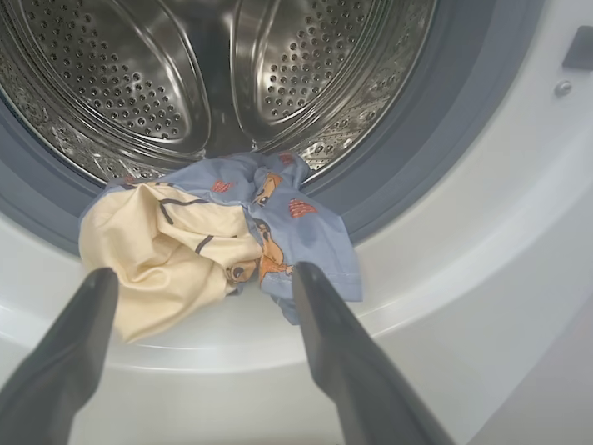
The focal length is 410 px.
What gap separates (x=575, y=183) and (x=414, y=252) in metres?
0.103

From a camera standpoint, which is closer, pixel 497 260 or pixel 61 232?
pixel 61 232

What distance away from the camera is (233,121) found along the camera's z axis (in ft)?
1.934

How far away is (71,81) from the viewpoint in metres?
0.511

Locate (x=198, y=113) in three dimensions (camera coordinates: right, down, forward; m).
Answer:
(-0.139, -0.155, 0.572)

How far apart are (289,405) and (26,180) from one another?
0.279 meters

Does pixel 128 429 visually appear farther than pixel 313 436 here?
No

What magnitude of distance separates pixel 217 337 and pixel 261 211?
0.411 ft

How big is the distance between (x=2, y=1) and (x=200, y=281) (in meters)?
0.471

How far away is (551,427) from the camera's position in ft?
2.011

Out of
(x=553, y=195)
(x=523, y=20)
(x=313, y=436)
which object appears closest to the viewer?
(x=523, y=20)

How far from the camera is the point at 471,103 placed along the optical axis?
25.0cm

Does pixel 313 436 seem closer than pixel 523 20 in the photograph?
No

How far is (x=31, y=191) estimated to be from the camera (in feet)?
0.718

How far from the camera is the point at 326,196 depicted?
308 millimetres

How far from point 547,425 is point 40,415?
28.12 inches

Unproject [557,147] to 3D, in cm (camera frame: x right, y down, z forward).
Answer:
(15.7, -4.5, 28.2)

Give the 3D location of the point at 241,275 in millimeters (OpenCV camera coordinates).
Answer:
(-34, 32, 250)

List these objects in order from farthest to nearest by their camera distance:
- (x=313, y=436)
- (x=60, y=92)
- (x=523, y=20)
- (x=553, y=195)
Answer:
1. (x=60, y=92)
2. (x=313, y=436)
3. (x=553, y=195)
4. (x=523, y=20)

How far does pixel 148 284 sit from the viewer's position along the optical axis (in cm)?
22.7

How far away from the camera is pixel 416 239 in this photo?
0.306m

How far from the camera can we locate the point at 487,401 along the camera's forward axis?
1.387 feet

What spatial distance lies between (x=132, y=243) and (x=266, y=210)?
8.5cm
